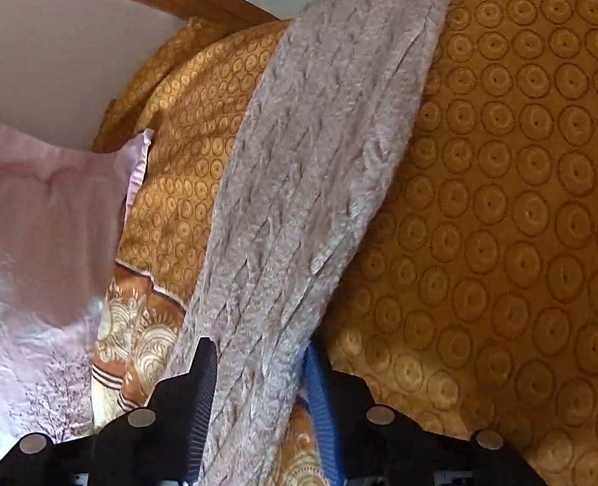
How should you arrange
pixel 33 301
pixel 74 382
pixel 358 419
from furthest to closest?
pixel 74 382, pixel 33 301, pixel 358 419

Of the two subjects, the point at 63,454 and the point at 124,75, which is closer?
the point at 63,454

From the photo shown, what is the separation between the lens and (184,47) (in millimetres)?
300

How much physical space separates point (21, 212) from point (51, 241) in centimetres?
3.3

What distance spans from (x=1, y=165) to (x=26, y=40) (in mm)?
140

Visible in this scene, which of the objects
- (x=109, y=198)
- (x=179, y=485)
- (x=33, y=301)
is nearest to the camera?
(x=179, y=485)

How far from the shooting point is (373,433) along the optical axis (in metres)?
0.074

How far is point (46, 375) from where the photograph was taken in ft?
0.716

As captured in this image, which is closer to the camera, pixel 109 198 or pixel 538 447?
pixel 538 447

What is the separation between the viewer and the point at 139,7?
1.010ft

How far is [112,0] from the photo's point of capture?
285 mm

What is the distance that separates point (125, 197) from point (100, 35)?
175 millimetres

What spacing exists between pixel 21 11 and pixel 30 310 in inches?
11.03

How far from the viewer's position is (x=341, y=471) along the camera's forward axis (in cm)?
6.6

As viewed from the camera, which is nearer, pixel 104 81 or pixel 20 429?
pixel 20 429

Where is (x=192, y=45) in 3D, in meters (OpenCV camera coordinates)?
(-0.095, -0.187, 0.298)

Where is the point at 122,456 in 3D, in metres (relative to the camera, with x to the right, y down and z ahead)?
(-0.035, 0.044, 0.059)

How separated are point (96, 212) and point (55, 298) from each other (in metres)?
0.078

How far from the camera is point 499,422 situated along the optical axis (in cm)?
8.6

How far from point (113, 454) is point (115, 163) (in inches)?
11.07

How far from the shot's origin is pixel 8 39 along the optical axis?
0.218 m

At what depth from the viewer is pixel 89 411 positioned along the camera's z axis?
256 millimetres

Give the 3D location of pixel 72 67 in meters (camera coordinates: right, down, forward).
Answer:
(-0.209, -0.171, 0.270)
